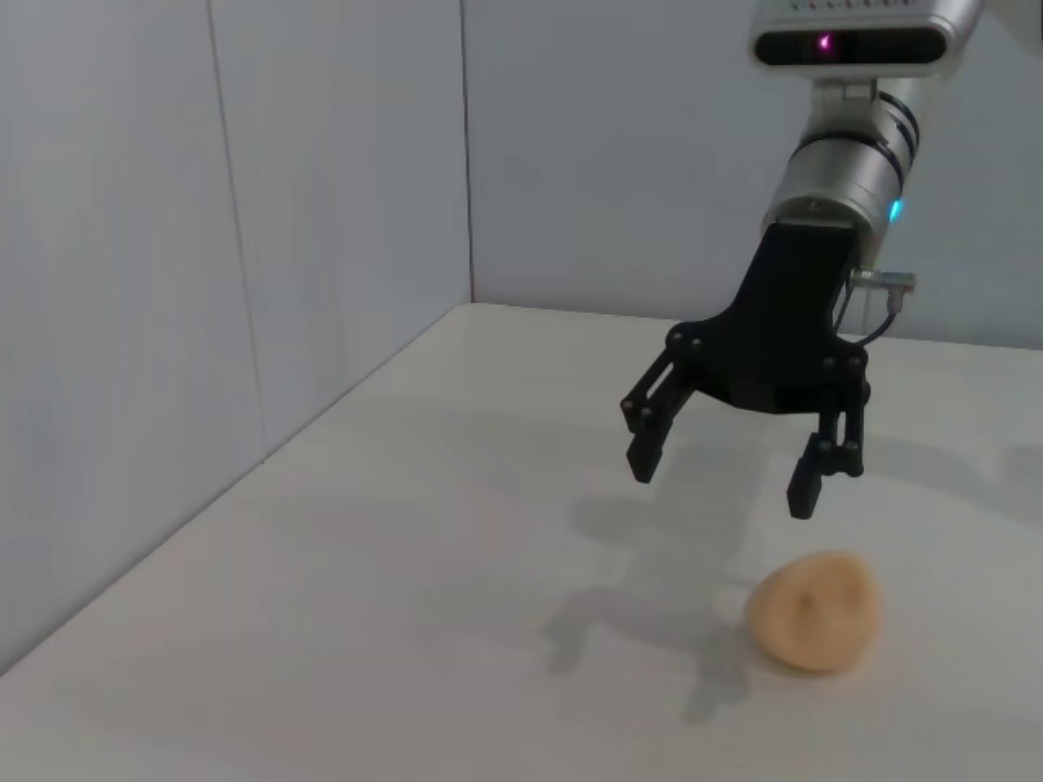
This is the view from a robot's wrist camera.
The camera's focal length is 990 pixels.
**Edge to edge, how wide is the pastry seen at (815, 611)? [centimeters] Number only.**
6.4

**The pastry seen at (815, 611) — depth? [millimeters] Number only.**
478

